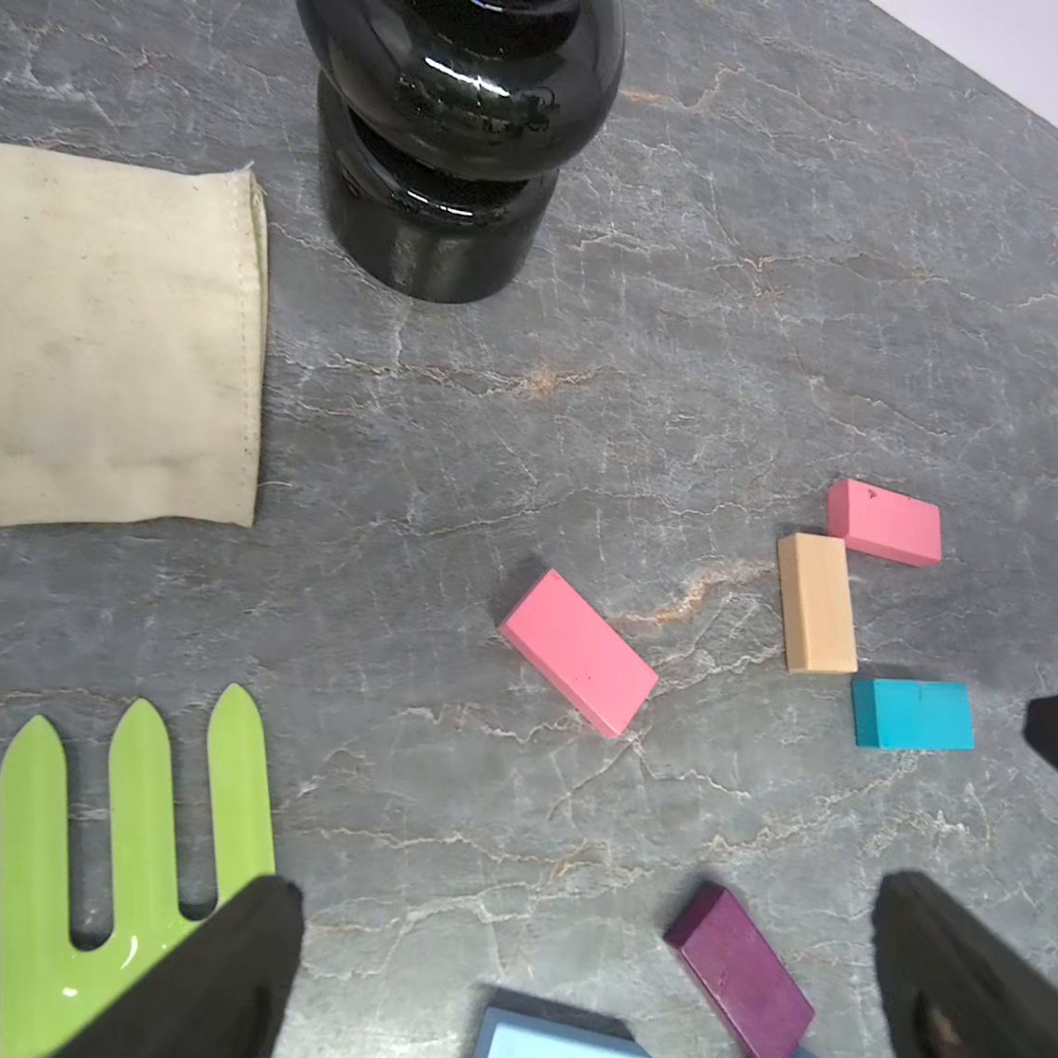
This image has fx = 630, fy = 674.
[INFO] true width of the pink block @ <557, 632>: 0.031 m
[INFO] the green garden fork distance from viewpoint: 0.175 m
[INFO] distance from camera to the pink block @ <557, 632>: 0.239 m
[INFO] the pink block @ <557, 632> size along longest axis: 0.060 m
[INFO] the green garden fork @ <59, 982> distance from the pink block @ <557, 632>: 0.174 m
